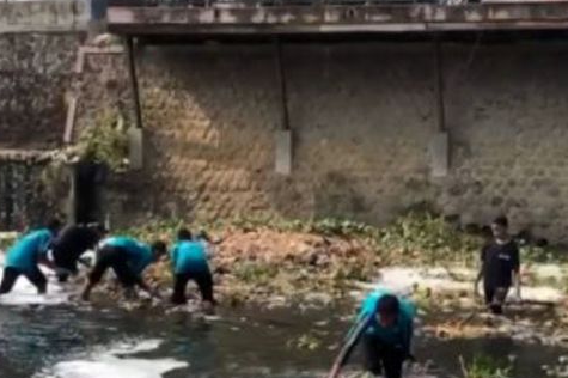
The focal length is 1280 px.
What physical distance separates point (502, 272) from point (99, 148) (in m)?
10.5

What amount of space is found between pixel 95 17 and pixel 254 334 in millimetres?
11906

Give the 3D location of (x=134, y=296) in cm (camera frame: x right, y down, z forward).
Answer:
(-199, 144, 1737)

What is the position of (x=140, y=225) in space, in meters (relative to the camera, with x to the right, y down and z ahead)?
(-2.61, 0.67, 23.73)

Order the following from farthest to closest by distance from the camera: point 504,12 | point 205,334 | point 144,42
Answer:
1. point 144,42
2. point 504,12
3. point 205,334

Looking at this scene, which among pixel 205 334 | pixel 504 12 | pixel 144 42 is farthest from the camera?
pixel 144 42

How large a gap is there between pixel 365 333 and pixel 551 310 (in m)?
5.49

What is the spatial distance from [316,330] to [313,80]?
8441 mm

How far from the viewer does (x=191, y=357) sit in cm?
1374

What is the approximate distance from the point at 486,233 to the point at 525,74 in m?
2.77

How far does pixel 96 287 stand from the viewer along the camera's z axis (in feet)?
59.7

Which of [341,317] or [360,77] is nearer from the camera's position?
[341,317]

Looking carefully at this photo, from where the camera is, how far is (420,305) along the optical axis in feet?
54.4

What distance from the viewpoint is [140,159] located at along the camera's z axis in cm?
2403

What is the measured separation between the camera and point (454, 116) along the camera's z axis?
21898mm

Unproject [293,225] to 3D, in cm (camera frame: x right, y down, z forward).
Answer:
(17, 63, 2210)

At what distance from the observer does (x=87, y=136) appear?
24.4 meters

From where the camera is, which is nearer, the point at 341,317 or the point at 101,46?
the point at 341,317

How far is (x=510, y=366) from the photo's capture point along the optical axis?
1295 centimetres

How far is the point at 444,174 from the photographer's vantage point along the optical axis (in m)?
21.9

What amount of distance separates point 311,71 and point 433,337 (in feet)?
30.3

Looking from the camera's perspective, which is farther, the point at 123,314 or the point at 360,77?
the point at 360,77

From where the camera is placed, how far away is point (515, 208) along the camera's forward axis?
2151 centimetres
